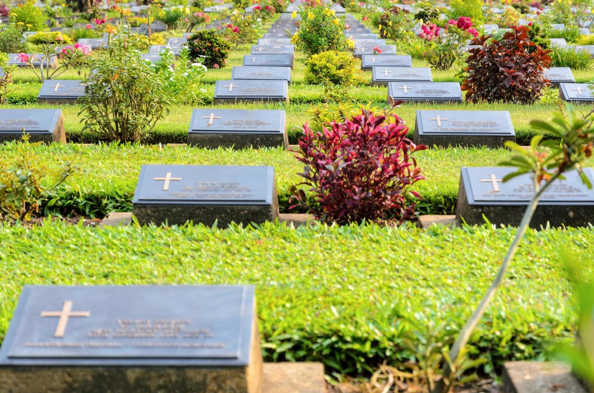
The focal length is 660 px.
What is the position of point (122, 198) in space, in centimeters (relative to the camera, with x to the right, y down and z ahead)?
(-135, 2, 513)

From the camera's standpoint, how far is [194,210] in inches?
177

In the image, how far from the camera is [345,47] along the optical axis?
45.0 feet

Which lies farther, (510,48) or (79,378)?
(510,48)

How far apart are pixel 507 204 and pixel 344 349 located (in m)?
2.04

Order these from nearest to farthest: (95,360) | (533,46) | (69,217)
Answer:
(95,360) → (69,217) → (533,46)

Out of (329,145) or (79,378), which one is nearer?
(79,378)

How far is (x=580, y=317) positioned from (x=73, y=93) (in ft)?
28.7

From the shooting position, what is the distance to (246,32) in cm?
1616

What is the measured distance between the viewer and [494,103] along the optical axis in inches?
342

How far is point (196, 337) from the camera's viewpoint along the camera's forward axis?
2457 mm

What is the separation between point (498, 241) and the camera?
4.06 meters

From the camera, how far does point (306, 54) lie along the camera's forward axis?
13.9m

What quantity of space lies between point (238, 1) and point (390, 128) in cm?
2457

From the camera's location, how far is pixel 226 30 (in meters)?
14.8

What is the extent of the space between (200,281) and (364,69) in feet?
30.1

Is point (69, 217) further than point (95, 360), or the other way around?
point (69, 217)

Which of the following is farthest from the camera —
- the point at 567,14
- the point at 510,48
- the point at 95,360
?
the point at 567,14

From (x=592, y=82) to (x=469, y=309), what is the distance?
6.27m

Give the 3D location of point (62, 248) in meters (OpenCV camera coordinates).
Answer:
(-1.44, 0.32, 4.06)

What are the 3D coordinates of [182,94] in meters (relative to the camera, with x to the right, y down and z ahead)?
(-1.49, -1.33, 8.64)

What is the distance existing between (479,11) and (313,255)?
619 inches

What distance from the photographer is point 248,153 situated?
6.15m
